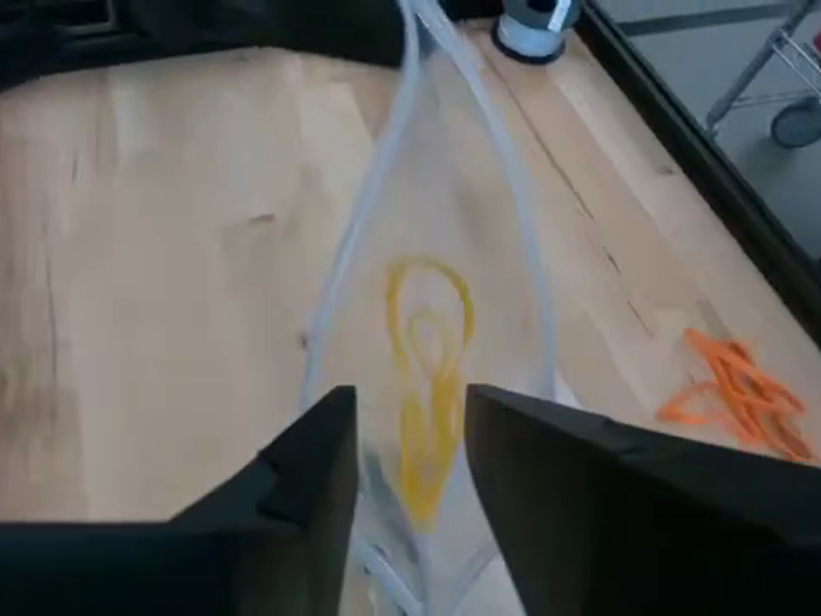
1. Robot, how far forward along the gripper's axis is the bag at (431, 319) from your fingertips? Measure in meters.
0.224 m.
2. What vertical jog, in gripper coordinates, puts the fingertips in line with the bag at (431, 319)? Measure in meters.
Down: 0.070 m.
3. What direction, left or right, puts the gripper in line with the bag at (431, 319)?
Right.
